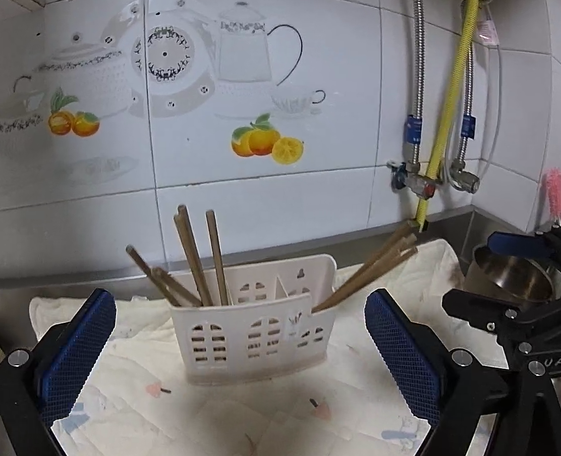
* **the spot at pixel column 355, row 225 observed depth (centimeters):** 51.4
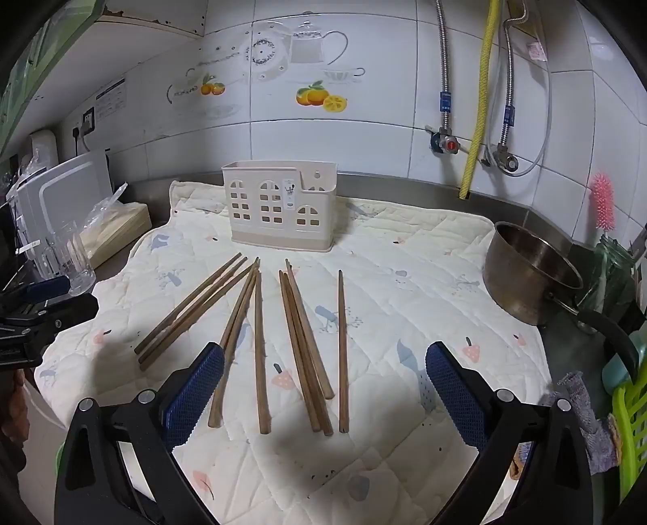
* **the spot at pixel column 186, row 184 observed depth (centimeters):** 48.4
